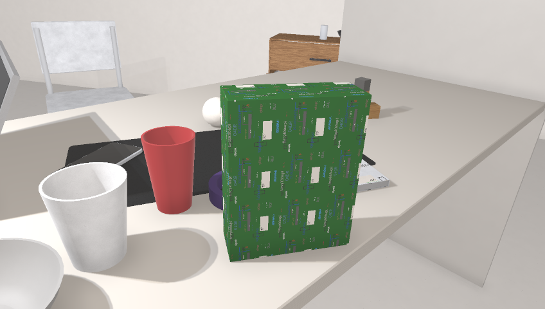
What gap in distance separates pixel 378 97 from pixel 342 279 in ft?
2.539

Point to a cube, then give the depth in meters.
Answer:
(363, 83), 0.902 meters

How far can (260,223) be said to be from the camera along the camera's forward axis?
43.4 centimetres

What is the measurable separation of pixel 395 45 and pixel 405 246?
901 mm

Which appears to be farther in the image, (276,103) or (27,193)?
(27,193)

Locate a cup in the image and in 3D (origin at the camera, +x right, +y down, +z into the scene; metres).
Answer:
[170, 166], at (-0.137, 0.016, 0.492)

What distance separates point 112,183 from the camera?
450 millimetres

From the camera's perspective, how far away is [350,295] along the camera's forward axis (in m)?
1.419

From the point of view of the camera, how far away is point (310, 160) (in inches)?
16.32

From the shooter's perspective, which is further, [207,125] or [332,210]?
[207,125]

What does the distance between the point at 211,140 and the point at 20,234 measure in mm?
386

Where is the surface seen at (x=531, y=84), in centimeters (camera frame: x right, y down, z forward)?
(83.3, -22.4, 117.4)

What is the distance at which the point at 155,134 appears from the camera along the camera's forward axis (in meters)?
0.531

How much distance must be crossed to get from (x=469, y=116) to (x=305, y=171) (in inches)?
30.56

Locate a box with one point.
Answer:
(290, 165)

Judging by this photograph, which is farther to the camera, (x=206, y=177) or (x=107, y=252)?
(x=206, y=177)

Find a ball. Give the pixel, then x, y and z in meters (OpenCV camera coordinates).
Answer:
(212, 111), at (-0.135, -0.096, 0.823)

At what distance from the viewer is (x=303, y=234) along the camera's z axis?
0.458 metres

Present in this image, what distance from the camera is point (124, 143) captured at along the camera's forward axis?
0.752 meters

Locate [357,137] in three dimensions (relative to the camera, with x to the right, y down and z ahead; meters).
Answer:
(0.097, -0.019, 0.418)

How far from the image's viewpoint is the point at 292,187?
424 millimetres
